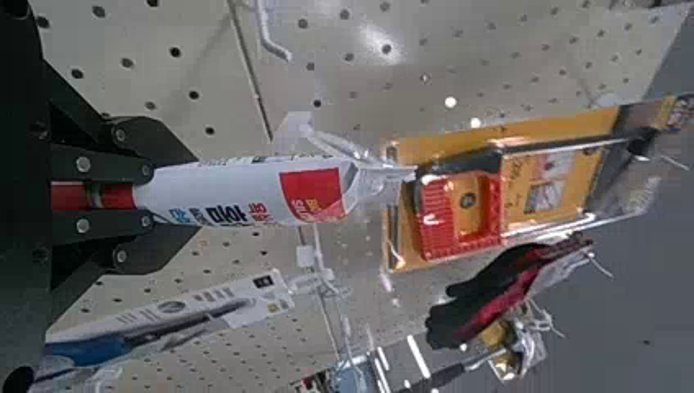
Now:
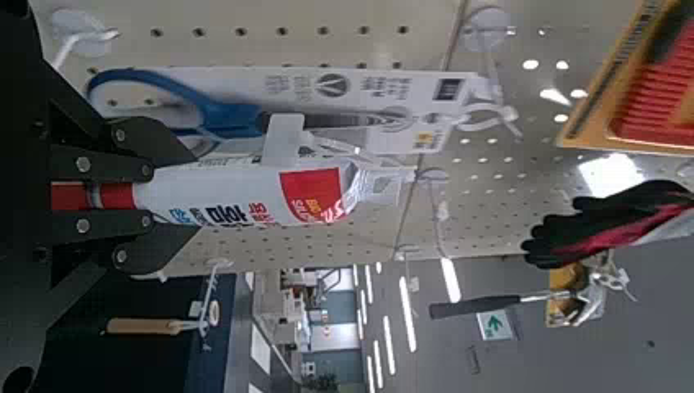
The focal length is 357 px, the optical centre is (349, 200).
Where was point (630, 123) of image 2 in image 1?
[429, 250]
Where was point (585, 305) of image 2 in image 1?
[523, 355]
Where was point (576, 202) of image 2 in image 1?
[449, 290]
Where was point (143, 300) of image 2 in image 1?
out of view
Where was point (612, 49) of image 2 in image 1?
[384, 211]
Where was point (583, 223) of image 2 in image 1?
[460, 307]
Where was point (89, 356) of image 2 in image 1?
out of view
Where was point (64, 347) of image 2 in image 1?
out of view
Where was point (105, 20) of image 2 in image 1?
out of view
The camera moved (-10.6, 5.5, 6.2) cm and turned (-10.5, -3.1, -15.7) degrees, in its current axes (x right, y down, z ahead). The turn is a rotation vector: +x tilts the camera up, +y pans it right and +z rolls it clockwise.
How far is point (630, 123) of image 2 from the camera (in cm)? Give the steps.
In image 1: (429, 250)
Lens distortion: small
Without the rotation = (429, 250) rotated by (10.5, 3.1, 15.7) degrees = (440, 208)
Parallax in x = 440 - 630 = -190 px
Pixels from centre = 440 - 349 = 91 px
Depth = (focal length · move right - pixels from centre · move ahead) / parallax = (357 · (-10.6) - 91 · 6.2) / (-190) = (-3784.2 - 564.2) / (-190) = -4348.4 / (-190) = 22.9 cm
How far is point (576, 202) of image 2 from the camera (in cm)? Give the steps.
In image 1: (449, 290)
Lens distortion: small
Without the rotation = (449, 290) rotated by (10.5, 3.1, 15.7) degrees = (447, 250)
Parallax in x = 447 - 576 = -129 px
Pixels from centre = 447 - 349 = 98 px
Depth = (focal length · move right - pixels from centre · move ahead) / parallax = (357 · (-10.6) - 98 · 6.2) / (-129) = (-3784.2 - 607.6) / (-129) = -4391.8 / (-129) = 34.0 cm
